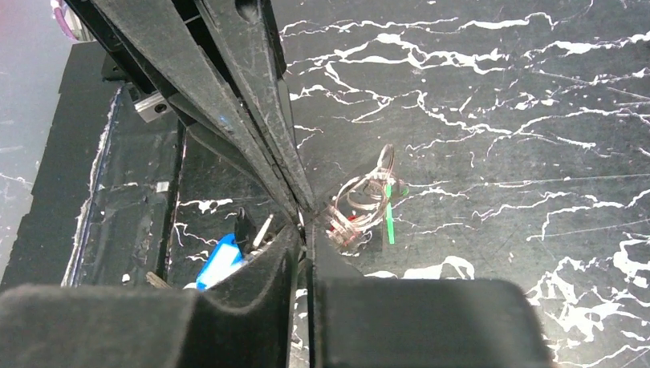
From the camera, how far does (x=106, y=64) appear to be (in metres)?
0.335

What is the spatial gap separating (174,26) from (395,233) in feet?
0.624

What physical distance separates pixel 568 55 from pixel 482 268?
21.1cm

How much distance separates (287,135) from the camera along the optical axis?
131 millimetres

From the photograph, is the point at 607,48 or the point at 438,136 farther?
the point at 607,48

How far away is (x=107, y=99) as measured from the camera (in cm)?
31.9

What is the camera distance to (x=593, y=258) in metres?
0.234

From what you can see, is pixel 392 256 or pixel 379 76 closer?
pixel 392 256

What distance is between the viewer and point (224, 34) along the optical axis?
0.118 meters

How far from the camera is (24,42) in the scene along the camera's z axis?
0.362 m

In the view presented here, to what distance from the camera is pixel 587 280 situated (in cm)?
22.8

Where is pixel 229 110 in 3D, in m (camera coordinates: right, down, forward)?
(-0.034, -0.026, 0.124)

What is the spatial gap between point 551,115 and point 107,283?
14.44 inches

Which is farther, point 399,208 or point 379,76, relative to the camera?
point 379,76

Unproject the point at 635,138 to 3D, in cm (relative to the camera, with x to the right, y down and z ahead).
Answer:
(23.8, -3.5, 26.8)

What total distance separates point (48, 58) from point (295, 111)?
0.881 ft

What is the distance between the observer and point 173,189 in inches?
11.03
